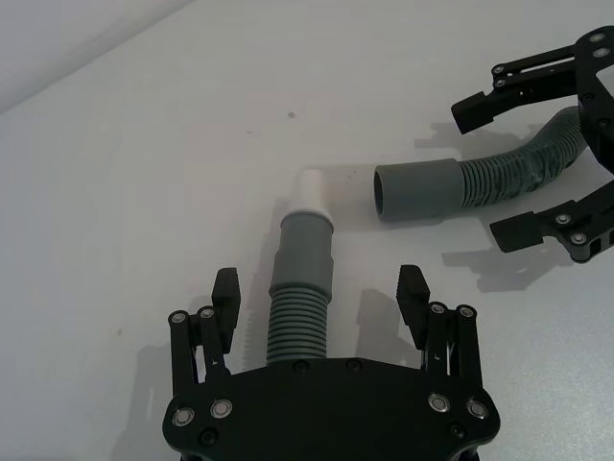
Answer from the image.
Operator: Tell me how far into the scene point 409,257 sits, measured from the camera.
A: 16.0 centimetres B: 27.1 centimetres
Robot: A: 16.0 centimetres
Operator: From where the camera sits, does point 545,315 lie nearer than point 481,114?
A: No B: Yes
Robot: B: Yes
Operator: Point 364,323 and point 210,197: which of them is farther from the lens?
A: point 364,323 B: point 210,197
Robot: B: point 210,197
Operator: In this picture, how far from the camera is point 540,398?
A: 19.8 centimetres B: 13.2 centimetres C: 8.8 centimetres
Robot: B: 13.2 centimetres
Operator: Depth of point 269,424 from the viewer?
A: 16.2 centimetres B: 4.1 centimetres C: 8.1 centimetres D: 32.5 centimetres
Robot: C: 8.1 centimetres
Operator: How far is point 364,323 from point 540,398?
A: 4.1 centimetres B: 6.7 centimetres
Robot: B: 6.7 centimetres
